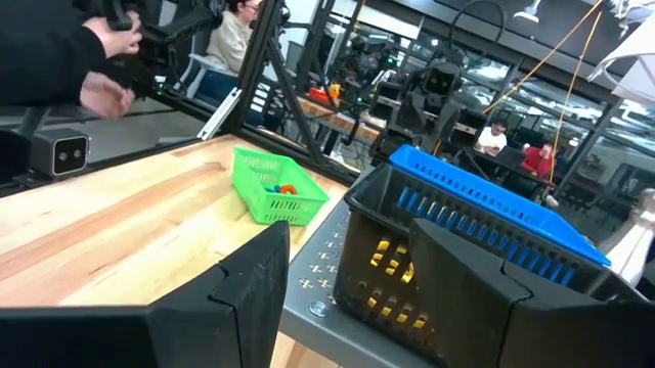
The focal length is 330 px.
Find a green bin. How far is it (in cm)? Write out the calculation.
Pixel: (264, 170)
Endpoints: (232, 182), (328, 200)
Span in pixels = sqrt((328 - 232)^2 + (200 - 182)^2) = 98 px
Physical span ≈ 15.7 cm
Depth = focal length * physical span / span in pixels = 330 * 15.7 / 98 = 52.9 cm
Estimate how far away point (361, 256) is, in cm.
14.0
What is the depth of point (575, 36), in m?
3.859
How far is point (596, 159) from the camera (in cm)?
408.2
